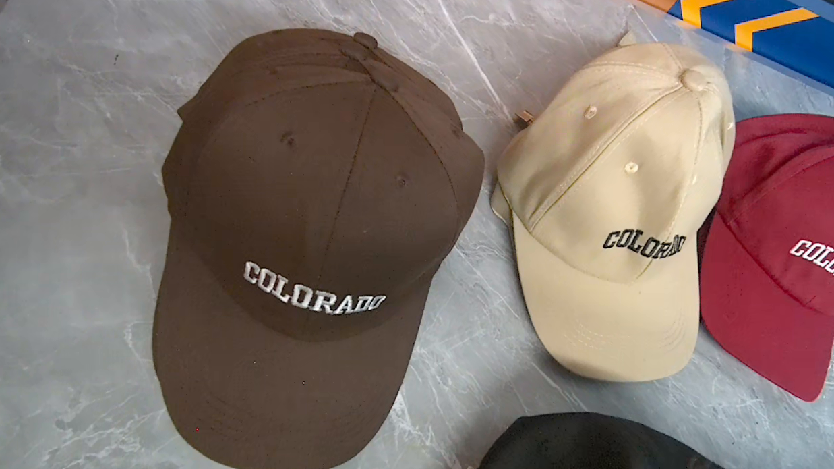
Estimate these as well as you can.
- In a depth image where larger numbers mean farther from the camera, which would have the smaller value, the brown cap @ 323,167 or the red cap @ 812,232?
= the brown cap
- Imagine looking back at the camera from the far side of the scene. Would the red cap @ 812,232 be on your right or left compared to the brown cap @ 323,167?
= left
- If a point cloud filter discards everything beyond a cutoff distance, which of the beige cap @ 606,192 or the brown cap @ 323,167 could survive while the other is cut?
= the brown cap
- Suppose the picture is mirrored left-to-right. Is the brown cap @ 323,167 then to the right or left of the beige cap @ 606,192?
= right
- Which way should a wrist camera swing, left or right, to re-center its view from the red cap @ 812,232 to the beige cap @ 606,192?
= left
